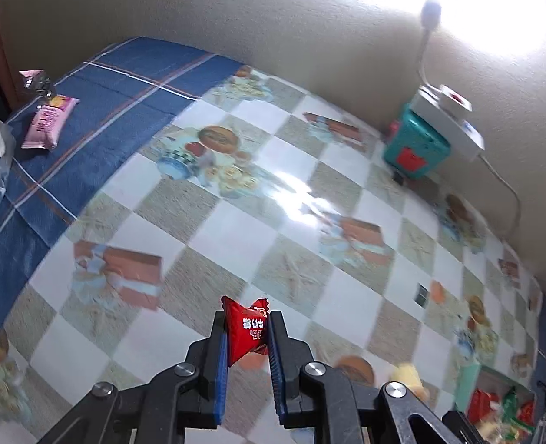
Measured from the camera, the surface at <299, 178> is 0.308m away.
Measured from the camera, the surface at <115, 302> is 0.192m away.
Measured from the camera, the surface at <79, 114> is 0.282m away.
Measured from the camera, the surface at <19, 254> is 0.178m away.
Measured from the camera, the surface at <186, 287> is 0.216m away.
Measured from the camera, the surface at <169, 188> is 0.259m away.
